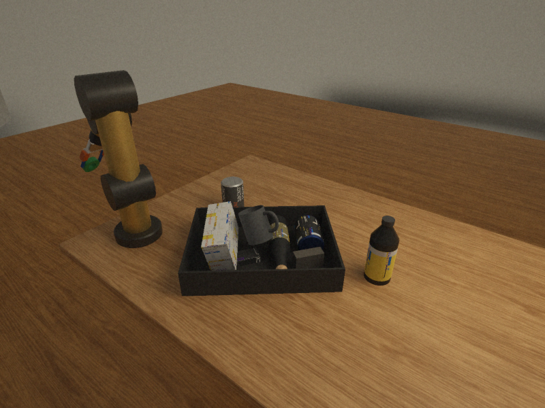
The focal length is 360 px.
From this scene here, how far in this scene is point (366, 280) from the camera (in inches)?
36.56

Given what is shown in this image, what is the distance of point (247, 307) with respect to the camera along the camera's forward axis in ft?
2.787

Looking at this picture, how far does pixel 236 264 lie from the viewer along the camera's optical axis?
93.7 cm

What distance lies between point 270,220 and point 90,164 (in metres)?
0.765

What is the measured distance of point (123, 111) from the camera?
0.893 metres

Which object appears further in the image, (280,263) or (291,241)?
(291,241)

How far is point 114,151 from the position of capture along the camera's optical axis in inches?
36.16

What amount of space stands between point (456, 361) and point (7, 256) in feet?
8.633

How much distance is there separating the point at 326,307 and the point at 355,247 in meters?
0.258

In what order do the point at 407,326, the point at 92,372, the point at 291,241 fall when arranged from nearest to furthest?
1. the point at 407,326
2. the point at 291,241
3. the point at 92,372

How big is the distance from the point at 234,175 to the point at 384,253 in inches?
30.54

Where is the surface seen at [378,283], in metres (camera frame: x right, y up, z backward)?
(0.272, -0.205, -0.910)

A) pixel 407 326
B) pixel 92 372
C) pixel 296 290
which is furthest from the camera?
pixel 92 372

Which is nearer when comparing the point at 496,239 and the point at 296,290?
the point at 296,290

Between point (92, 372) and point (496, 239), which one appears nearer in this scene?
point (496, 239)

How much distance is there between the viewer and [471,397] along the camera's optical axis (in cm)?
66.1

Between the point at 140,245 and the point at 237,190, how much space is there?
1.120 feet

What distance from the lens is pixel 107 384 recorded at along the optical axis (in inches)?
61.25

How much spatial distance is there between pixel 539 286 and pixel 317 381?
652 millimetres

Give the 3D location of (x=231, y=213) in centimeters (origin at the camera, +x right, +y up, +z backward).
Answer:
(-11.3, -2.6, -99.0)

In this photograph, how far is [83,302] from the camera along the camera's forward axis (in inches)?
77.52

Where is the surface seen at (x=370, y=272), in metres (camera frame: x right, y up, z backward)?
(0.250, -0.175, -0.908)

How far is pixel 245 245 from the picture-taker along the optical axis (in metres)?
1.053
